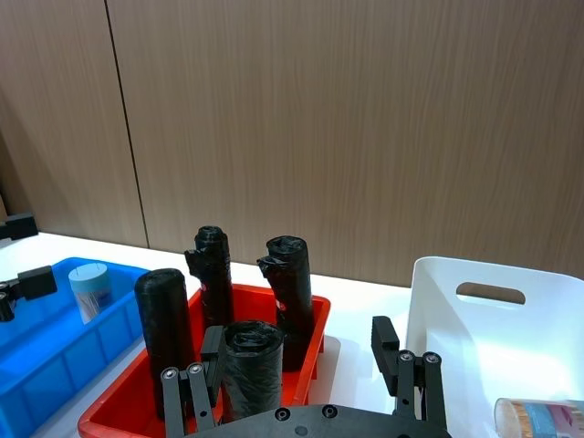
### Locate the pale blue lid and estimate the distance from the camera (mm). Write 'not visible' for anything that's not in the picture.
(88,289), 486 millimeters

